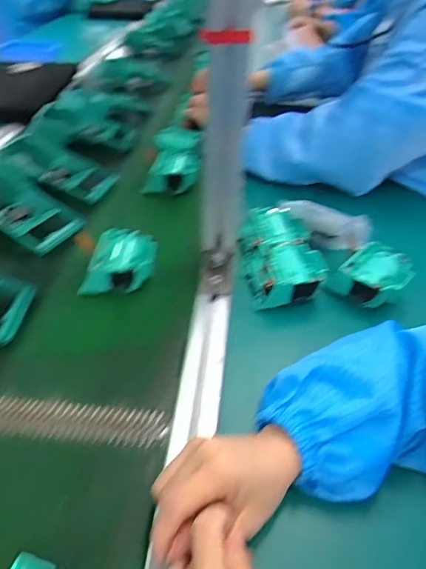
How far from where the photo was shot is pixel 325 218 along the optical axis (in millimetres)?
583

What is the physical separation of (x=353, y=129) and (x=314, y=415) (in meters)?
0.44

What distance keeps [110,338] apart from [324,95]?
0.74 meters

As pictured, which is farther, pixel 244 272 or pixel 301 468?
pixel 244 272

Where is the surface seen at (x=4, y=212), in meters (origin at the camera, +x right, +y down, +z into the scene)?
(-0.283, -0.098, 0.583)

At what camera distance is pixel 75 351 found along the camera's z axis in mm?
465

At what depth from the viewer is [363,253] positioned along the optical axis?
514 mm

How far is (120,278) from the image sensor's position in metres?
0.48

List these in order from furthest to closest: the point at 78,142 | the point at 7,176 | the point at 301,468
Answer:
the point at 78,142 > the point at 7,176 > the point at 301,468

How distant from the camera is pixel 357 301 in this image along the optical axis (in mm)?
487

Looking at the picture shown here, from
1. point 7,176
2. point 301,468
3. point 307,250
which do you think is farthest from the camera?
point 7,176

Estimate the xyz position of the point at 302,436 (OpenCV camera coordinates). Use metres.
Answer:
(0.067, 0.113, 0.318)

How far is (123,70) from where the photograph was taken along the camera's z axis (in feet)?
3.85

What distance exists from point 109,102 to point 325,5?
117.2cm

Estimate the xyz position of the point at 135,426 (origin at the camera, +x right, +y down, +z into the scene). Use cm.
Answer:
(-6.7, 12.3, 37.3)

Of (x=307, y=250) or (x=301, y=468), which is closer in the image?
(x=301, y=468)

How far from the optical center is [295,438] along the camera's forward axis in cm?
32.0

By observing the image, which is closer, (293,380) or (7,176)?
(293,380)

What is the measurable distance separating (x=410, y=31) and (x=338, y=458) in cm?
52.5

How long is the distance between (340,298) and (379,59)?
1.108 ft

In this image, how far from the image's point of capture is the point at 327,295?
501 mm

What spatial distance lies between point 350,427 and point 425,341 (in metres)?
0.10

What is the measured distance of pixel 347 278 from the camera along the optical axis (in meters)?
0.48
